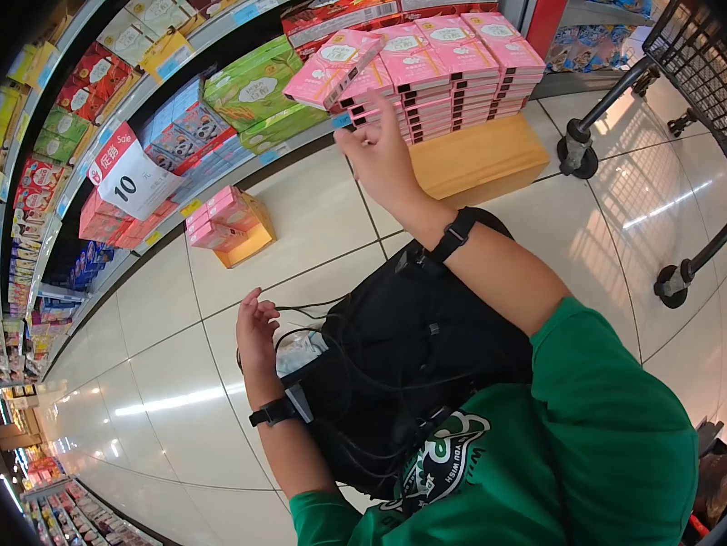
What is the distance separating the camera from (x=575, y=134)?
428 millimetres

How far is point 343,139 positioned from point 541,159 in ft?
1.45

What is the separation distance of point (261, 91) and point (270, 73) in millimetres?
45

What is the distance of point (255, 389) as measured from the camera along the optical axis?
1.325ft

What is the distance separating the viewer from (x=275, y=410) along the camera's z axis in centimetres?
38.9

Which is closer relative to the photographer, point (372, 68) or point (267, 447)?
point (372, 68)

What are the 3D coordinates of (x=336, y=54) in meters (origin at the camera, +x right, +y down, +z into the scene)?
(-0.047, -0.327, 0.323)

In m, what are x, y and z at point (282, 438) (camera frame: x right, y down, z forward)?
(-0.130, 0.256, 0.367)

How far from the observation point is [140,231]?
63.6 centimetres

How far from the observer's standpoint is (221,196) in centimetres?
58.2

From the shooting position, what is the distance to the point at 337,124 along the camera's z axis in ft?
1.91

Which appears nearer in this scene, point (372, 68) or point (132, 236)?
point (372, 68)

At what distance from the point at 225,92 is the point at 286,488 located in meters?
0.72

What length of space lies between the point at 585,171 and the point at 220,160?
2.932 ft

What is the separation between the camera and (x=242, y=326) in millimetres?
428

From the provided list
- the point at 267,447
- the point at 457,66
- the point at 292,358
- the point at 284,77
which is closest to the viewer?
the point at 457,66

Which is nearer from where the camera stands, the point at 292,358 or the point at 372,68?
the point at 372,68

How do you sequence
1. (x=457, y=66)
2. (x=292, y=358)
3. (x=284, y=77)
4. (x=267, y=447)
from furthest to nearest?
(x=292, y=358), (x=284, y=77), (x=267, y=447), (x=457, y=66)

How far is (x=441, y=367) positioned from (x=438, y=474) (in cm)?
20.9

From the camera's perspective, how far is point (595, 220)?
0.52m

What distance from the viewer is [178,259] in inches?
39.84

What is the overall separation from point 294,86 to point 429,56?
204 millimetres

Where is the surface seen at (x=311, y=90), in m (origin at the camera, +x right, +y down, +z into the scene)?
(-0.076, -0.256, 0.327)
